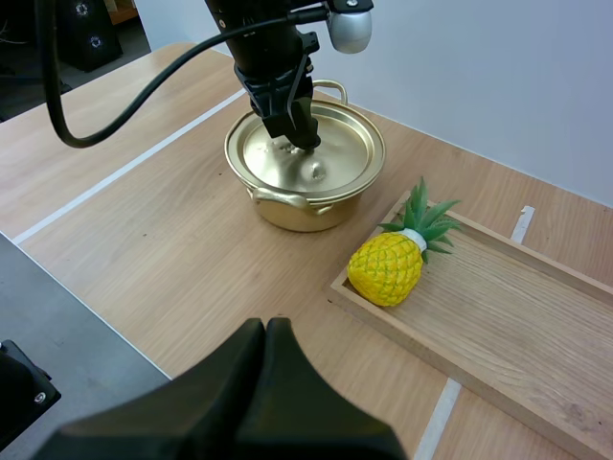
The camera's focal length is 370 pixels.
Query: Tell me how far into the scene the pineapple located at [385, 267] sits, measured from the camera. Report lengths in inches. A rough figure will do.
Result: 12
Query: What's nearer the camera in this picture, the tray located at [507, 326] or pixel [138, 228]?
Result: tray located at [507, 326]
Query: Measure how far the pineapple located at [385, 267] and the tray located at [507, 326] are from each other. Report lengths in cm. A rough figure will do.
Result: 13
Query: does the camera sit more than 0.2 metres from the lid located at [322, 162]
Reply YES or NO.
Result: YES
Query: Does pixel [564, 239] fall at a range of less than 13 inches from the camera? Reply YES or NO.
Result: NO
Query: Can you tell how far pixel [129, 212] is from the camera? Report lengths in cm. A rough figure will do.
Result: 43
